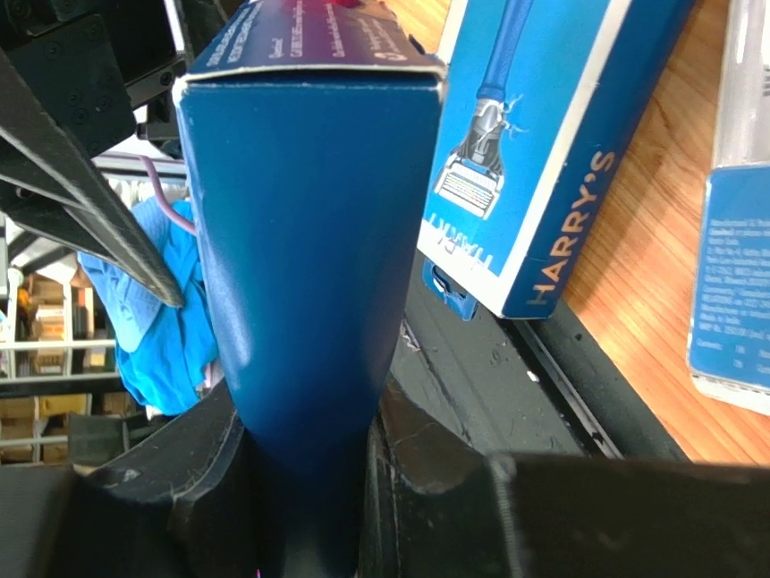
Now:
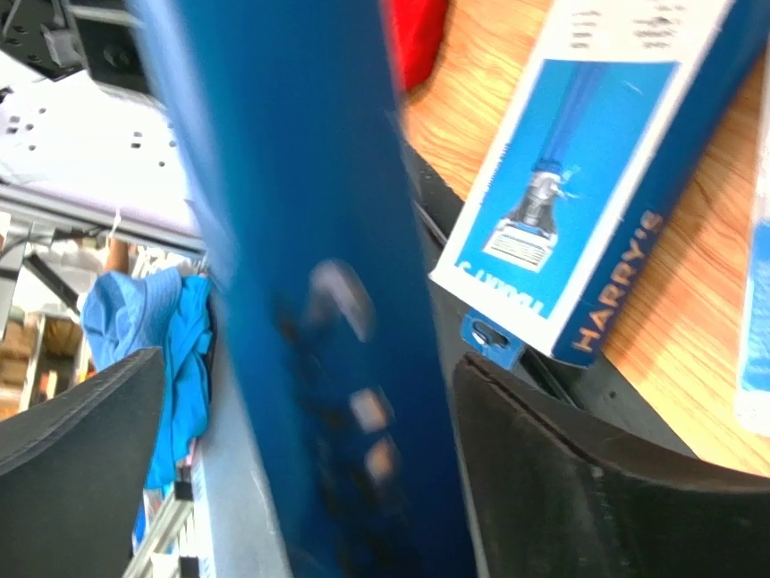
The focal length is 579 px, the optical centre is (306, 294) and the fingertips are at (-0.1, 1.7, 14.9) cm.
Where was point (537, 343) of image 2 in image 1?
[487, 301]
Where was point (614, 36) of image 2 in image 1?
out of view
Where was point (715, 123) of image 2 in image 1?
[677, 31]
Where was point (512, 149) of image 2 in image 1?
[455, 69]
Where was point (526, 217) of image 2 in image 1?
[473, 154]
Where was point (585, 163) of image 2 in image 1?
[529, 90]
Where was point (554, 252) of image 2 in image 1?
[502, 197]
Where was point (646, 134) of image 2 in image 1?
[589, 57]
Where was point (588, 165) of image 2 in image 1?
[533, 93]
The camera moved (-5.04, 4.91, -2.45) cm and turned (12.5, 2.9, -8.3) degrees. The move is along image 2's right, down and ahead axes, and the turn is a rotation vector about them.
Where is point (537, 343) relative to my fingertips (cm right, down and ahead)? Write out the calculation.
Match in image 1: (487, 301)
Lens distortion: small
Corrected for the turn = (487, 301) rotated by (-12.5, -2.9, 8.3) degrees = (448, 453)
Disparity in y = 453 - 343 = 110 px
Pixels from centre = 453 - 294 = 159 px
Depth = (focal length * move down - pixels from centre * move ahead) / disparity = (579 * 4.91 - 159 * (-2.45)) / 110 = (2842.89 - (-389.55)) / 110 = 3232.44 / 110 = 29.4 cm
Right of the camera = (x - centre x) * depth / focal length = (537 - 306) * 29.4 / 579 = 11.7 cm
Down from the camera = (y - centre y) * depth / focal length = (343 - 294) * 29.4 / 579 = 2.5 cm
From the fingertips = (right, down, depth) - fingertips = (11.7, 2.5, 29.4) - (-0.1, 1.7, 14.9) = (11.8, 0.8, 14.5) cm
Between the fingers? no
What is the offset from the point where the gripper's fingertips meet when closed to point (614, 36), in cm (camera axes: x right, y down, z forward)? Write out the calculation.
Match in image 1: out of view, so can't triangulate
Depth by eye ≈ 29.3 cm
Right of the camera ≈ 15.8 cm
Down from the camera ≈ -13.2 cm
From the fingertips = (right, down, depth) - fingertips = (15.8, -13.2, 29.3) - (-0.1, 1.7, 14.9) = (15.9, -14.9, 14.4) cm
Between the fingers? no
